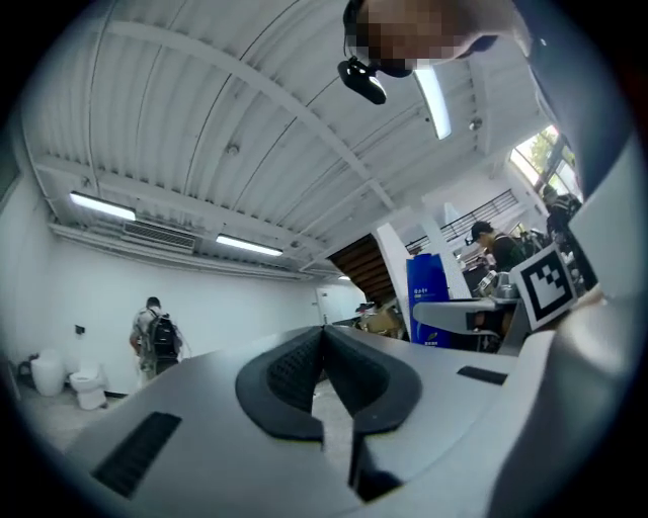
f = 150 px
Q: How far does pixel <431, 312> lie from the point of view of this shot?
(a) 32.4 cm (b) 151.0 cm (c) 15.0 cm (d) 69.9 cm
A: c
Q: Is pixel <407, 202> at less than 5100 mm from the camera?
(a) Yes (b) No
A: a
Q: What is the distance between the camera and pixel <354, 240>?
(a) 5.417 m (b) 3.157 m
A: b
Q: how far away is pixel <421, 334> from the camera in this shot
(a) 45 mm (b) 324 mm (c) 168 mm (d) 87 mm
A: c
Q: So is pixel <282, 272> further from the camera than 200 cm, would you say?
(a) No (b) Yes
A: b
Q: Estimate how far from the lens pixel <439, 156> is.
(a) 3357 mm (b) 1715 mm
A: b
